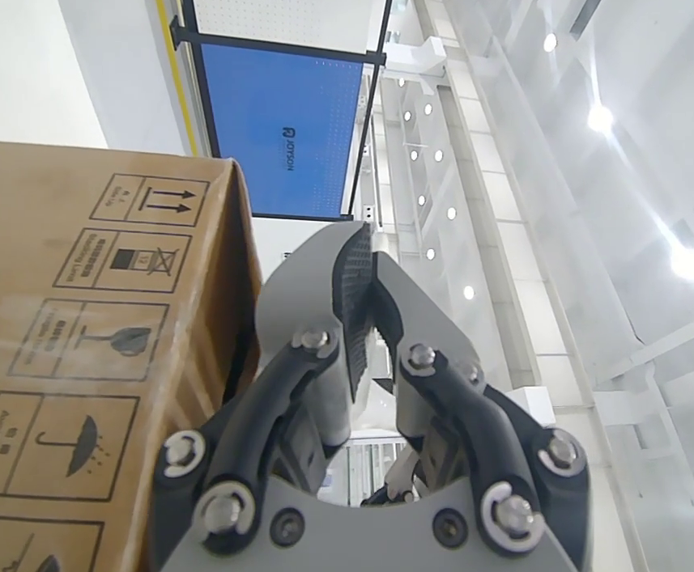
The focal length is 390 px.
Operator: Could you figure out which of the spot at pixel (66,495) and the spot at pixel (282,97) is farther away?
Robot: the spot at pixel (282,97)
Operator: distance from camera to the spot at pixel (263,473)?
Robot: roughly 7.2cm
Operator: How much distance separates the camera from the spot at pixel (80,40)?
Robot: roughly 126.2cm
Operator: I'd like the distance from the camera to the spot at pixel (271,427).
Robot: roughly 8.1cm
